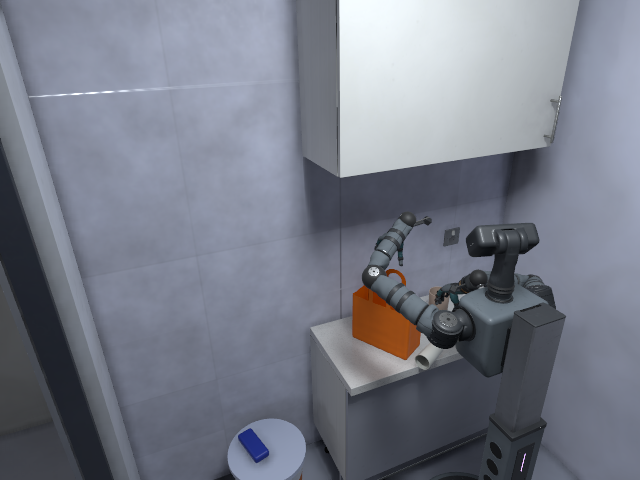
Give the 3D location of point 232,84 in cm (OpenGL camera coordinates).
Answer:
(-29.2, 51.9, -145.3)

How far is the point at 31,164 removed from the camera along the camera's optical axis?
3.751 feet

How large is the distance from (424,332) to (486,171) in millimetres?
1076

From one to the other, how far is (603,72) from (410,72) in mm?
832

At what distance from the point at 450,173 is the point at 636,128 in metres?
0.685

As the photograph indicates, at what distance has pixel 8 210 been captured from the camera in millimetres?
1141

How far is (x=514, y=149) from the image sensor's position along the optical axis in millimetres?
1611

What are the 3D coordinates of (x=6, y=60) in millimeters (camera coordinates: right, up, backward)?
(-789, 452, -1095)

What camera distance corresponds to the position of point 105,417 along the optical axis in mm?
1518

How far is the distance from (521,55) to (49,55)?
146.4cm

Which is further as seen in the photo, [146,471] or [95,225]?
[146,471]

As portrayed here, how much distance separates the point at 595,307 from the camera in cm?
182.0

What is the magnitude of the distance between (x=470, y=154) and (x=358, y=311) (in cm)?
76.3

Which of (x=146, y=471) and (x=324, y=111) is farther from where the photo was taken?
(x=146, y=471)

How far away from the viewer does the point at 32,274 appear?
122.4 cm

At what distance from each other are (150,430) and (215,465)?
1.354 feet

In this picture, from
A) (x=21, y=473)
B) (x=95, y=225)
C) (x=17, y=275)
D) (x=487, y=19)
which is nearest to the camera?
(x=17, y=275)

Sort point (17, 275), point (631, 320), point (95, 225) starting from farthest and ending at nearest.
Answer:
point (631, 320) → point (95, 225) → point (17, 275)

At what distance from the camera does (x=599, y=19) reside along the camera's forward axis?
5.213 feet

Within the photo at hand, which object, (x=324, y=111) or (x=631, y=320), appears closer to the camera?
(x=324, y=111)

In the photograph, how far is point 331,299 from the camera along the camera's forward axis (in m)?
1.970

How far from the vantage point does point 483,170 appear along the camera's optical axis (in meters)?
2.032

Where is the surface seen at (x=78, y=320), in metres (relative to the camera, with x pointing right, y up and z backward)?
(-0.749, -0.250, -1.350)
